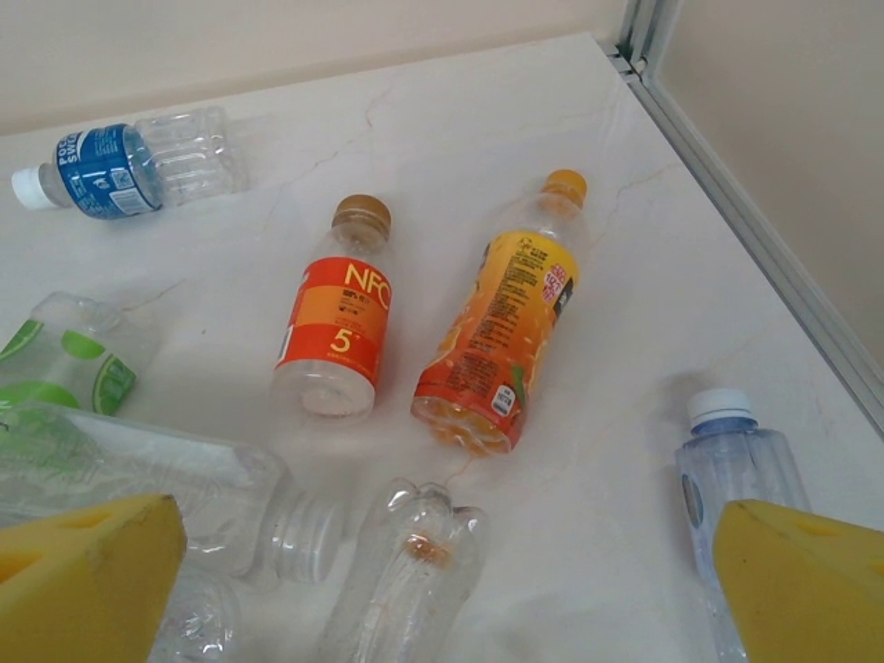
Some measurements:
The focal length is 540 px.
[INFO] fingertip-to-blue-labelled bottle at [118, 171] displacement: left by 23 centimeters, up by 0 centimeters and forward by 32 centimeters
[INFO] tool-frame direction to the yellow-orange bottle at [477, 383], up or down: down
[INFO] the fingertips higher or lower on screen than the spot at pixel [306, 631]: higher
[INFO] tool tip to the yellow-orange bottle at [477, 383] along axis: 17 centimeters
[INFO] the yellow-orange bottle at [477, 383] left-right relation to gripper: right
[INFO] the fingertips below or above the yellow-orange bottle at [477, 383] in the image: below
